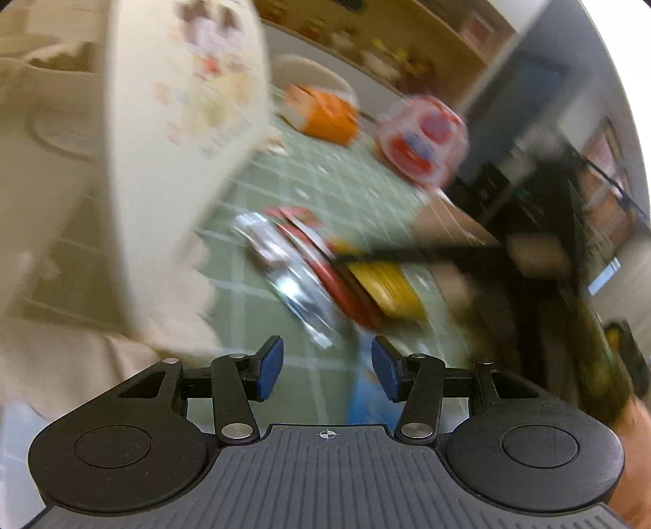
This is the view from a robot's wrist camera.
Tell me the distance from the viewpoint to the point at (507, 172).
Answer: About 216.9 centimeters
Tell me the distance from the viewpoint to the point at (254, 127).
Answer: About 30.8 centimeters
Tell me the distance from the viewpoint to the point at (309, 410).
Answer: About 16.4 centimeters
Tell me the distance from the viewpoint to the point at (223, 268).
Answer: About 20.3 centimeters
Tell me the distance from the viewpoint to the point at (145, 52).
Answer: About 10.3 centimeters
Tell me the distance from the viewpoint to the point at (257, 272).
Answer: About 22.0 centimeters
